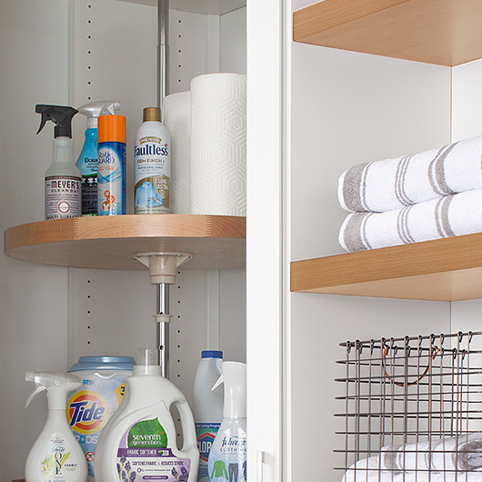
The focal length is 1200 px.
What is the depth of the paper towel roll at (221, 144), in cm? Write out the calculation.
Edges: (218, 73), (218, 215)
Actual span ≈ 20.7 cm
Apparent span = 215 - 73 = 142 px
Distance from the camera = focal length × actual span / apparent span = 1200 × 20.7 / 142 = 174.9 cm
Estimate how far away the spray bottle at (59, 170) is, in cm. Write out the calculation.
Edges: (56, 105), (65, 218)
Actual span ≈ 17.2 cm
Apparent span = √((65 - 56)² + (218 - 105)²) = 113 px
Distance from the camera = focal length × actual span / apparent span = 1200 × 17.2 / 113 = 182.7 cm
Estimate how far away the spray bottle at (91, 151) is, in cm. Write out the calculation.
Edges: (105, 100), (81, 214)
Actual span ≈ 17.8 cm
Apparent span = √((105 - 81)² + (214 - 100)²) = 116 px
Distance from the camera = focal length × actual span / apparent span = 1200 × 17.8 / 116 = 184.1 cm
